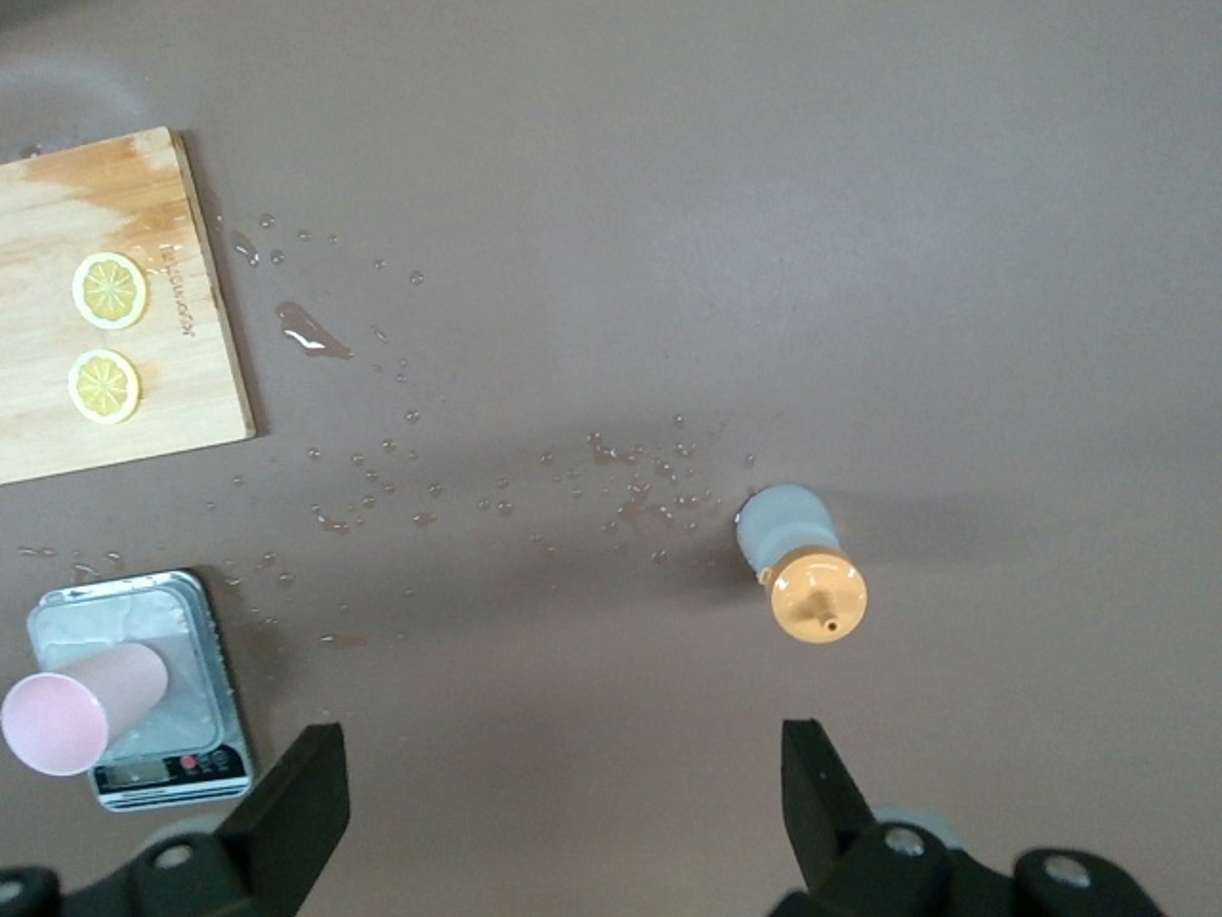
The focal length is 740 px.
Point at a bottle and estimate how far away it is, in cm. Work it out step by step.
Pixel: (787, 533)
Edge pixels: (763, 583), (838, 546)
Apparent size = sqrt((838 - 763)^2 + (583 - 546)^2) = 84 px
Actual size ≈ 5.0 cm
Distance = focal length * actual size / apparent size = 740 * 5.0 / 84 = 44.0 cm
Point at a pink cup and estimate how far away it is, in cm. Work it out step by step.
Pixel: (62, 717)
Edge pixels: (71, 663), (102, 751)
Apparent size = sqrt((102 - 71)^2 + (751 - 663)^2) = 93 px
Actual size ≈ 6.7 cm
Distance = focal length * actual size / apparent size = 740 * 6.7 / 93 = 53.3 cm
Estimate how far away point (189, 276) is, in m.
0.562
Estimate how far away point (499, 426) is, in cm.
57.7
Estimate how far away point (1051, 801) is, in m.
0.587
